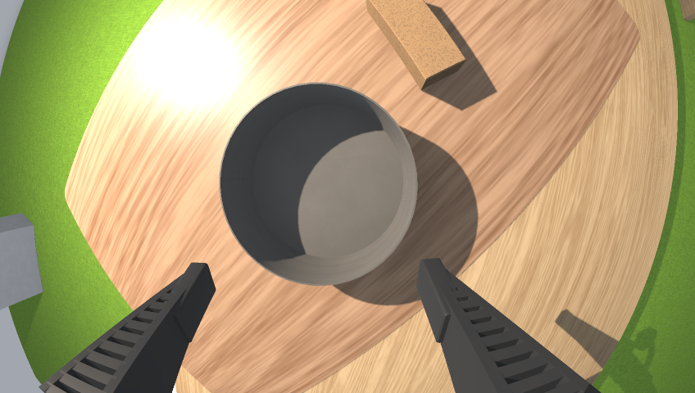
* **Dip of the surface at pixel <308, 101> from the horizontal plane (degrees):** 81 degrees
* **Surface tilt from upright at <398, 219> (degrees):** 9 degrees
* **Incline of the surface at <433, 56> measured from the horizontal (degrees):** 0 degrees
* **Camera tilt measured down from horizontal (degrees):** 80 degrees
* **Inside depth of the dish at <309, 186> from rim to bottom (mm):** 44 millimeters
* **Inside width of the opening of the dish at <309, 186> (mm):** 129 millimeters
